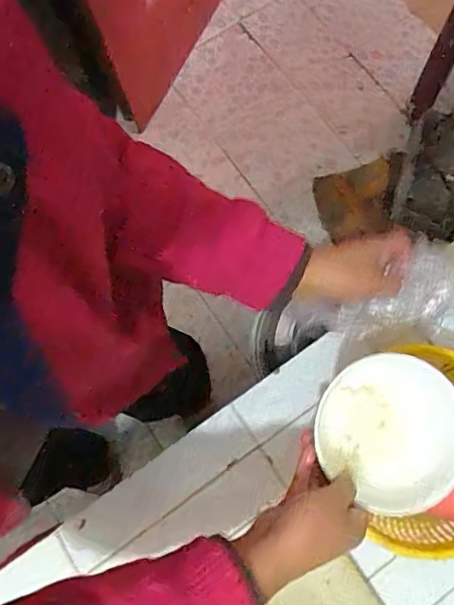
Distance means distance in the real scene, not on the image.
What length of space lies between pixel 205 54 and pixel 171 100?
7.38 inches

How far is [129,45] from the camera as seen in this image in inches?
51.87

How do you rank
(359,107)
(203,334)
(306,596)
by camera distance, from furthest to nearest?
1. (359,107)
2. (203,334)
3. (306,596)

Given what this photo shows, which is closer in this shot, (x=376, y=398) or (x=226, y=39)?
(x=376, y=398)

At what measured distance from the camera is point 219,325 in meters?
1.377

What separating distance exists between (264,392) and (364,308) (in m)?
0.180

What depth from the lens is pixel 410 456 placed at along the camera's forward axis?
512 millimetres

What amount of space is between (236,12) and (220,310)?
94.1cm

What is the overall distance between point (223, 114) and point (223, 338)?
69.2 centimetres

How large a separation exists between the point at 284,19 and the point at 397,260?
1397 millimetres

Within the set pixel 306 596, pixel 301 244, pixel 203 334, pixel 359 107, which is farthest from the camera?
pixel 359 107

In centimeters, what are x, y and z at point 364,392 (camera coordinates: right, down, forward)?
(13.4, 8.6, 52.0)

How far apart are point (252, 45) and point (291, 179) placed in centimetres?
43.5

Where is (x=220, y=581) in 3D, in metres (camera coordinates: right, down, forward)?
(-0.004, 0.192, 0.383)

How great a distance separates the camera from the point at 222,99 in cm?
160.1

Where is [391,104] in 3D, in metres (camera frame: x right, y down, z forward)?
(0.484, -0.585, 1.536)

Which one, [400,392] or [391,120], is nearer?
[400,392]

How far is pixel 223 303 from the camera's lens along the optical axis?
1357 mm

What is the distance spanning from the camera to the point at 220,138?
1603 mm

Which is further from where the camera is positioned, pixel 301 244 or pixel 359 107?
pixel 359 107

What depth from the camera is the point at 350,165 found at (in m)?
1.518

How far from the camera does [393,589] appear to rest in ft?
1.931

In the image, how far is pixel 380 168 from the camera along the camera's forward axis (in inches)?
57.53
